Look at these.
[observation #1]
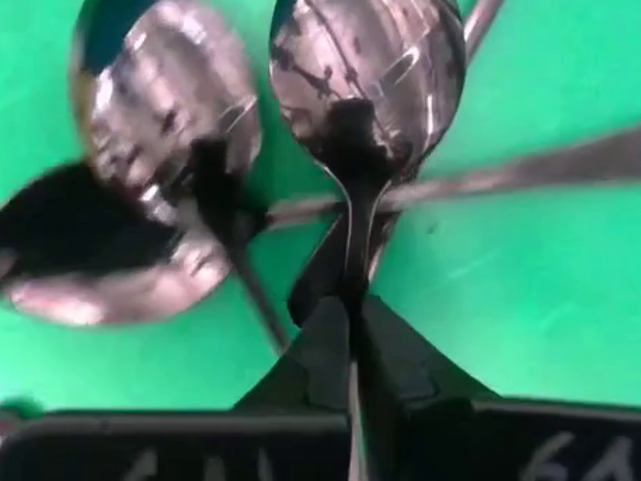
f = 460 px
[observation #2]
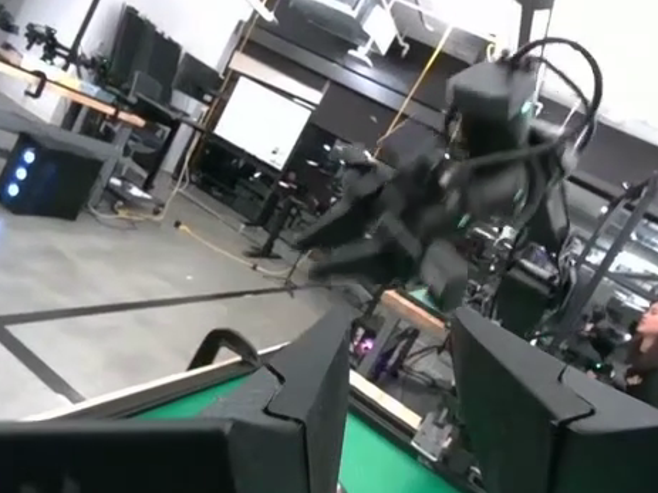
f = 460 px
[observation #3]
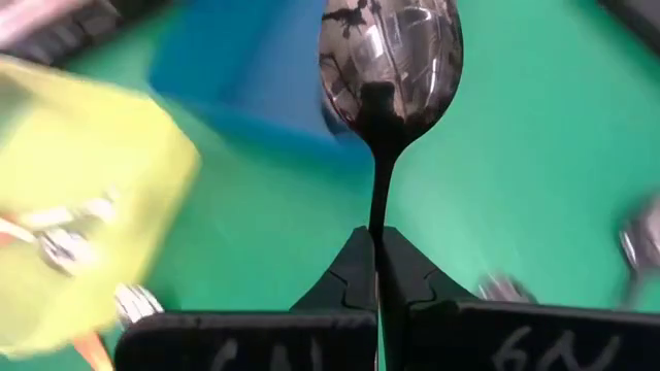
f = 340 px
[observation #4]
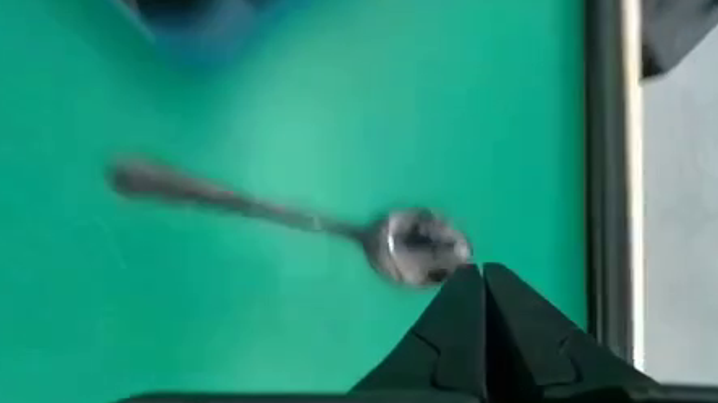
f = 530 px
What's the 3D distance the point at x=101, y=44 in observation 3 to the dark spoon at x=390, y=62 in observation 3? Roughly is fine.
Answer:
415 millimeters
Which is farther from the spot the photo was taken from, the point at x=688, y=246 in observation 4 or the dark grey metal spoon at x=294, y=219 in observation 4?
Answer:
the point at x=688, y=246 in observation 4
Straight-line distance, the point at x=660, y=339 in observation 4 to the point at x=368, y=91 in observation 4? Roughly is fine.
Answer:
1380 millimeters
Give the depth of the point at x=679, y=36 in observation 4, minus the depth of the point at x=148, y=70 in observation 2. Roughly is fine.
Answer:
-2806 millimeters
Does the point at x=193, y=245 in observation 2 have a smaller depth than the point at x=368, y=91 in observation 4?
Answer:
no
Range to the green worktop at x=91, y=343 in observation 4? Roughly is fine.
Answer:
239 millimeters
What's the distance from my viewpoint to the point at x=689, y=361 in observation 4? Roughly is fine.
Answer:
1342 millimeters
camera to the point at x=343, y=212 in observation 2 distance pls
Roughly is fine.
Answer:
380 millimeters
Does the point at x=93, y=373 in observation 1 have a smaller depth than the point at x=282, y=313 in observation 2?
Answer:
yes
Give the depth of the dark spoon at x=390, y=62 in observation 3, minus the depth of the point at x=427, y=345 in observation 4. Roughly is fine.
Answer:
20 millimeters
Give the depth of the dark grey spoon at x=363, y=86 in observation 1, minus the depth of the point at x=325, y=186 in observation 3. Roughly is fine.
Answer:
-180 millimeters
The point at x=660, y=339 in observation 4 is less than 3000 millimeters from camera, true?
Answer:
yes
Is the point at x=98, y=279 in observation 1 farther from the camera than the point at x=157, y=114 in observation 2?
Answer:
no
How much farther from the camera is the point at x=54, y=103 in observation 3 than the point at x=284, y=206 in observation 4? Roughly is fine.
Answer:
68 millimeters
